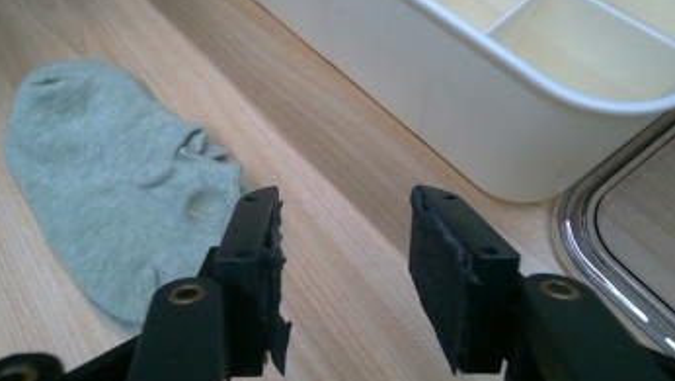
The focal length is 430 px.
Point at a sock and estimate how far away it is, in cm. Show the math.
Location: (118, 186)
Edge pixels: (47, 239), (172, 114)
Size in the image = √((172 - 47)² + (239 - 114)²) = 177 px
Actual size ≈ 8.2 cm
Distance = focal length × actual size / size in the image = 430 × 8.2 / 177 = 19.9 cm
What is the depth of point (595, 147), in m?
0.120
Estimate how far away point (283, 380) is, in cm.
15.7
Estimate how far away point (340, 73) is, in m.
0.212
